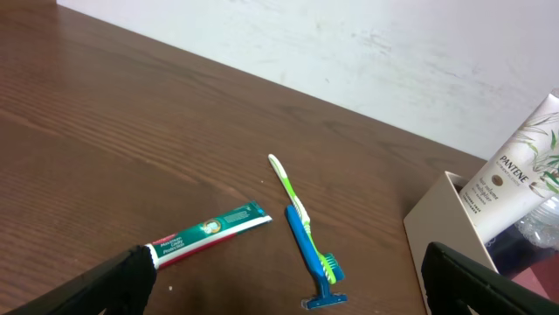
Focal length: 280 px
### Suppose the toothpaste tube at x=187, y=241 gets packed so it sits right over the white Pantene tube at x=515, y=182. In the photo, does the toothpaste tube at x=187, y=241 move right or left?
right

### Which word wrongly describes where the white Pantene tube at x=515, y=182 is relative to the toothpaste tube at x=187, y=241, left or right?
left

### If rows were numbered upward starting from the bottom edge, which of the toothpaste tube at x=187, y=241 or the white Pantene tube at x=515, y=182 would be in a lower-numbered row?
the toothpaste tube

